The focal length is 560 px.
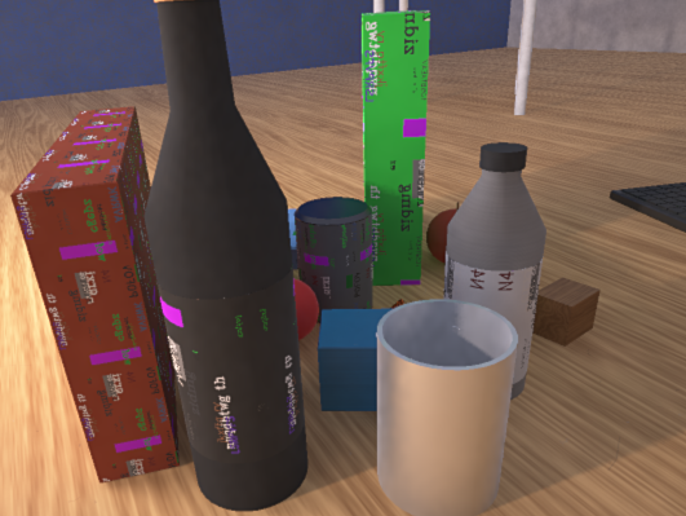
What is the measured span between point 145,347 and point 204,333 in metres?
0.07

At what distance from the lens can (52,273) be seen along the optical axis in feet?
0.98

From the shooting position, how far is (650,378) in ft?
1.49

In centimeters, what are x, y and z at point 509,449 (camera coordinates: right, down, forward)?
(11.4, 13.2, 38.4)

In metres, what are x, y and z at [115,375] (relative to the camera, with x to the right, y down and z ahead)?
(-0.141, 0.073, 0.334)

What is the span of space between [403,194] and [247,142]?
1.062ft

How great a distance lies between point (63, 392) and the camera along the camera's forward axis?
45.5 centimetres

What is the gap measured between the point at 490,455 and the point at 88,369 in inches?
9.57

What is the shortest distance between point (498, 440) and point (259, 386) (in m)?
0.14

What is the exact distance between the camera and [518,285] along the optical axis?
1.285ft

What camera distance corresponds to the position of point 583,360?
1.578 feet

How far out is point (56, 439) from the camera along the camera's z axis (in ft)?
1.32

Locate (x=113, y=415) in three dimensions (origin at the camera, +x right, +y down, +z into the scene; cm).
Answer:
(-14.7, 10.1, 34.3)

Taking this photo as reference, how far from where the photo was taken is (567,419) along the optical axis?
411 mm

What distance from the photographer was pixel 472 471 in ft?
1.03

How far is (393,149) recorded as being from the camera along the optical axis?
564mm
